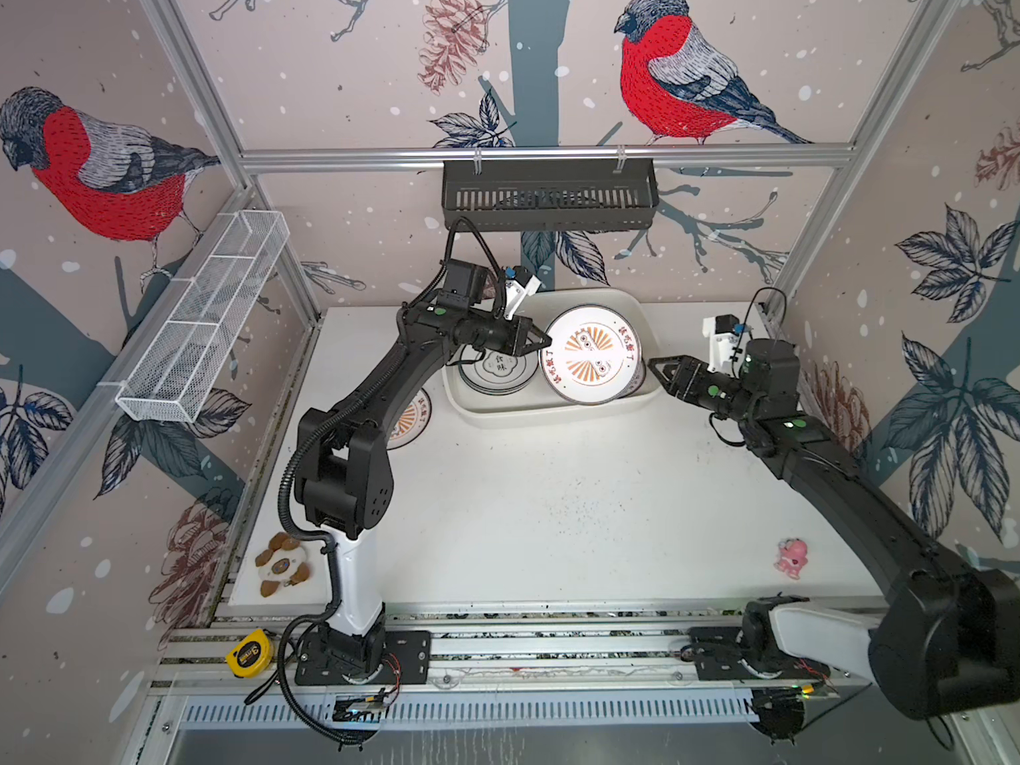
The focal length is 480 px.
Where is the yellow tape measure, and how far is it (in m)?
(250, 656), 0.736 m
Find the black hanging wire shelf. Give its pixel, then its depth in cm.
(517, 195), 108.0 cm
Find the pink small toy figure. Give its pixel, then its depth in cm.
(793, 551), 83.3 cm
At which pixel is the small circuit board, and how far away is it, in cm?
(361, 710), 72.8 cm
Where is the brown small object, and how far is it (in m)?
(282, 563), 0.816 m
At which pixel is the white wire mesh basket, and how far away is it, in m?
(171, 379), 0.716 m
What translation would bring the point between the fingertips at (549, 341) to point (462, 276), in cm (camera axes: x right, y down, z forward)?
-13.9, -9.3, -14.3
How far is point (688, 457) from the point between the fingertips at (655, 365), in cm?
26.4
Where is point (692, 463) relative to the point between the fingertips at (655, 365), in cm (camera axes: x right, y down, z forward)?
11.4, 19.9, 14.5
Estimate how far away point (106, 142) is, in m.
0.68
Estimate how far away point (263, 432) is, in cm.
107.3
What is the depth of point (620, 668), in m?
0.74
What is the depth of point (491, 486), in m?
0.94
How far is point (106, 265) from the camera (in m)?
0.69
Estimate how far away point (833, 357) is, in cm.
104.5
